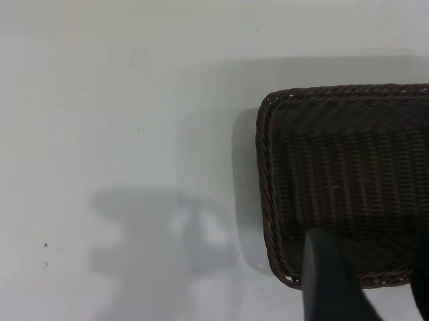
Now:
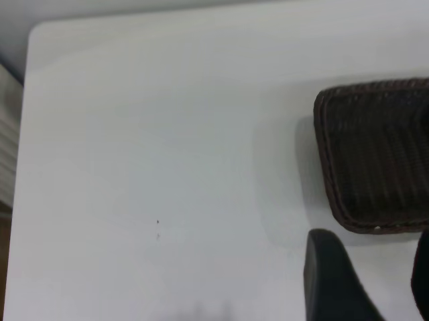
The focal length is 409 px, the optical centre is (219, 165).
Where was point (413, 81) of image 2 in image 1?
[386, 89]
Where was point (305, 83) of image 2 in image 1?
[252, 63]
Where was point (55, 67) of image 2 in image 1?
out of view
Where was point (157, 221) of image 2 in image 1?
[47, 245]
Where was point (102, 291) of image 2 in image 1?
out of view
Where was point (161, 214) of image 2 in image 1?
[53, 235]
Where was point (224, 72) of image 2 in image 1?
[145, 38]
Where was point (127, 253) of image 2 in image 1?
[5, 286]
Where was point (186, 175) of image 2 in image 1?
[88, 182]
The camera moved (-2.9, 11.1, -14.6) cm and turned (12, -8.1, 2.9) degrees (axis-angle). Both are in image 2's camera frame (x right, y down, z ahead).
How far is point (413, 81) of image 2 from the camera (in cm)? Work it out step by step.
Match in image 1: (386, 89)
Lens distortion: small
Without the rotation = (386, 89) rotated by (-12, 8.1, -2.9) degrees = (452, 163)
Shift in y = 163 - 81 = 82 px
Pixels from centre = 163 - 165 = -2 px
Depth = (focal length · move down - pixels from centre · move ahead) / shift = (409 · 11.1 - (-2) · (-14.6)) / 82 = (4539.9 - 29.2) / 82 = 4510.7 / 82 = 55.0 cm
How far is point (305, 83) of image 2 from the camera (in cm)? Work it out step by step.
Match in image 1: (252, 63)
Lens distortion: small
Without the rotation = (252, 63) rotated by (-12, 8.1, -2.9) degrees = (306, 147)
Shift in y = 147 - 83 = 64 px
Pixels from centre = 147 - 165 = -18 px
Depth = (focal length · move down - pixels from centre · move ahead) / shift = (409 · 11.1 - (-18) · (-14.6)) / 64 = (4539.9 - 262.8) / 64 = 4277.1 / 64 = 66.8 cm
